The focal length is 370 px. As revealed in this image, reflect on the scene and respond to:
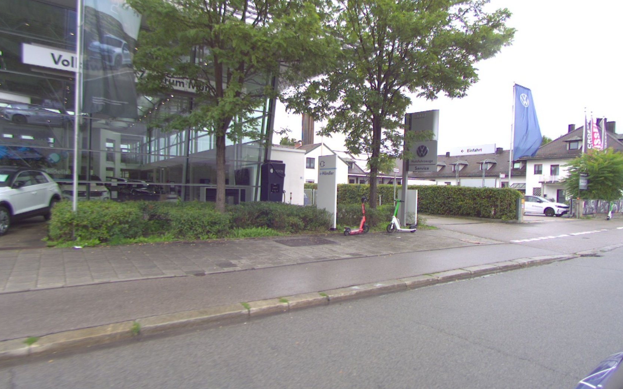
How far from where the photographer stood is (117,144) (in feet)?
116

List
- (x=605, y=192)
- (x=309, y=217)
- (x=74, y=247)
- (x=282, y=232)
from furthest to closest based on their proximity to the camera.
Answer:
(x=605, y=192) → (x=309, y=217) → (x=282, y=232) → (x=74, y=247)

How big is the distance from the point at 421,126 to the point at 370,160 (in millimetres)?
3107

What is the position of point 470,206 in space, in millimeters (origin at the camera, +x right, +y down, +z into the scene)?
(8948, 659, 21211)

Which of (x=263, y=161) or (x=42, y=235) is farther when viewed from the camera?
(x=263, y=161)

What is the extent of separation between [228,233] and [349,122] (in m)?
8.47

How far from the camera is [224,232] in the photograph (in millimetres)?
10017

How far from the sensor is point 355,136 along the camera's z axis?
1686cm

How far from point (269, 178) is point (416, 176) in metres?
59.8

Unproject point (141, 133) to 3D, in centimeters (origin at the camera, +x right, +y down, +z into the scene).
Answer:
(-1837, -632, 3916)

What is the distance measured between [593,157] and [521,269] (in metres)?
25.0

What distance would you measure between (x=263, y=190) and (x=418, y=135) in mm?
6808

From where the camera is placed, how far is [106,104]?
8.60 meters

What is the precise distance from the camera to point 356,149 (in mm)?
14057

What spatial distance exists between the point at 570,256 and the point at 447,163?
204 ft

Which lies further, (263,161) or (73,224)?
(263,161)

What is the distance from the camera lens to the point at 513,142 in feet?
65.3

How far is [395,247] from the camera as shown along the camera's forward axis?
393 inches

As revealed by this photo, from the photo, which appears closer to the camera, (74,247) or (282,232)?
(74,247)

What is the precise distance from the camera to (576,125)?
5422cm

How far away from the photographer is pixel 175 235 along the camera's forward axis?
9.28m

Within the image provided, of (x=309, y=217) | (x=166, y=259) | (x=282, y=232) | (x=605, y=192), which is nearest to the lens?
(x=166, y=259)

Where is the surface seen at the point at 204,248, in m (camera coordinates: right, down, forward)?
(-2.48, 1.20, 8.41)
